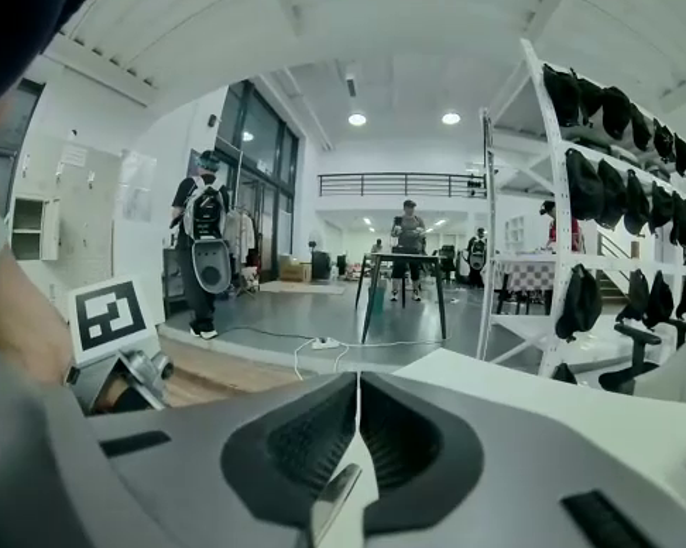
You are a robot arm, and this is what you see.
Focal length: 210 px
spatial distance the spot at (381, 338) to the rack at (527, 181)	1.64m
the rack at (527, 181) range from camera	0.88m
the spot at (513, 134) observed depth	1.01m
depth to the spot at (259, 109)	4.31m
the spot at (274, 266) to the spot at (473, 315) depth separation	3.40m
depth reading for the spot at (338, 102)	4.88m
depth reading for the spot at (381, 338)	1.91m
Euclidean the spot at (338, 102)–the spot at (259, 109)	2.13m
